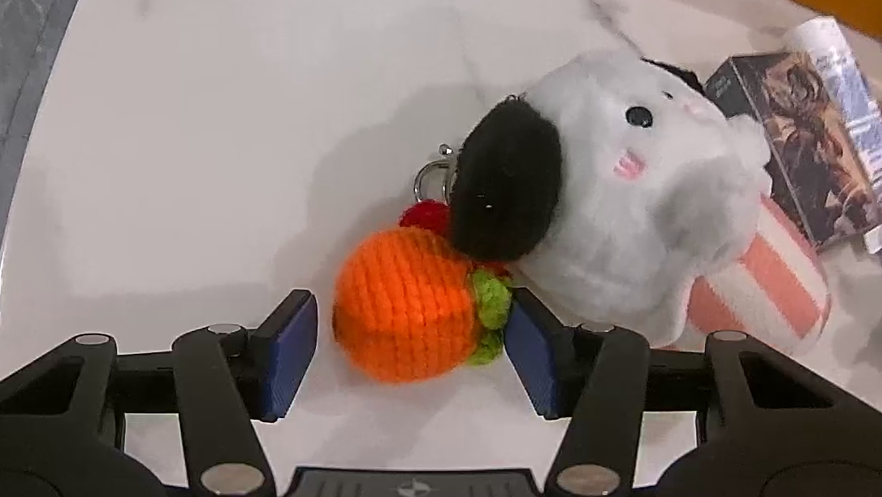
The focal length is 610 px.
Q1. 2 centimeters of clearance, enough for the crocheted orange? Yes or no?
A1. no

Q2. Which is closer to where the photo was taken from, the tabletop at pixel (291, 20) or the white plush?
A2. the white plush

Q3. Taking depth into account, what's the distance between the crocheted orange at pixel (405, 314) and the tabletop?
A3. 14 centimeters

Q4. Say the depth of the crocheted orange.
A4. 13 centimeters

